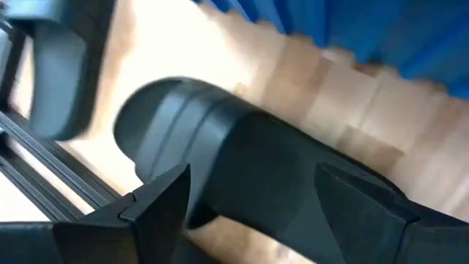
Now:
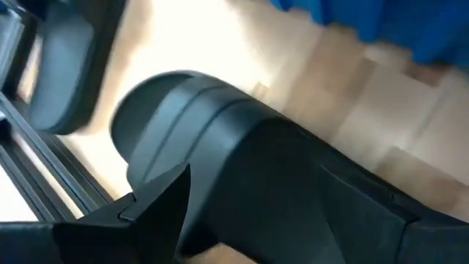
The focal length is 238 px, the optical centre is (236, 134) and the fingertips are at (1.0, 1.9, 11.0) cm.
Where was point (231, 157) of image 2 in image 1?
[223, 146]
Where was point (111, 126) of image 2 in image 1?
[113, 130]
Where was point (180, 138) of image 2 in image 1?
[180, 134]
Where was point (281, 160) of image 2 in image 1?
[262, 144]
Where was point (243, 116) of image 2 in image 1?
[230, 113]
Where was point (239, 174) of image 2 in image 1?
[230, 158]
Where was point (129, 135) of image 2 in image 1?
[132, 136]
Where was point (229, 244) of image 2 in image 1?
[228, 216]
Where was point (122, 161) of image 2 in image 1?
[127, 160]
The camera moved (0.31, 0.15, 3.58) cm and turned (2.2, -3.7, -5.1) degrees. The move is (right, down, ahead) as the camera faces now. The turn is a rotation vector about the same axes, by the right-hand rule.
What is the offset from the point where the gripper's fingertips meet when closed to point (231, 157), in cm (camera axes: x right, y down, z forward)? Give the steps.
Match in image 1: (223, 146)
Lens distortion: small
Without the rotation = (223, 146) rotated by (-2.2, 3.7, 5.1) degrees = (237, 155)
Parallax in x = 237 − 231 = 6 px, too small to triangulate
Estimated depth ≈ 12.4 cm
Right of the camera = (x − centre x) × depth / focal length = (231 − 236) × 12.4 / 238 = -0.3 cm
Down from the camera = (y − centre y) × depth / focal length = (157 − 134) × 12.4 / 238 = 1.2 cm
From the fingertips = (right, down, depth) − fingertips = (-0.3, 1.2, 12.4) − (1.0, 1.9, 11.0) = (-1.3, -0.7, 1.4) cm
Between the fingers? no
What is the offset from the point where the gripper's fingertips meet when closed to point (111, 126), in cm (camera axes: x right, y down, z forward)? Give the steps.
Match in image 1: (113, 130)
Lens distortion: small
Without the rotation = (113, 130) rotated by (-2.2, 3.7, 5.1) degrees = (132, 129)
Parallax in x = 132 − 111 = 21 px
Pixels from centre = 132 − 236 = -104 px
Depth = (focal length × move right − pixels from centre × move ahead) / parallax = (238 × 0.31 − (-104) × 3.58) / 21 = (73.78 − (-372.32)) / 21 = 446.1 / 21 = 21.2 cm
Right of the camera = (x − centre x) × depth / focal length = (111 − 236) × 21.2 / 238 = -11.1 cm
Down from the camera = (y − centre y) × depth / focal length = (126 − 134) × 21.2 / 238 = -0.7 cm
From the fingertips = (right, down, depth) − fingertips = (-11.1, -0.7, 21.2) − (1.0, 1.9, 11.0) = (-12.1, -2.6, 10.2) cm
Between the fingers? no
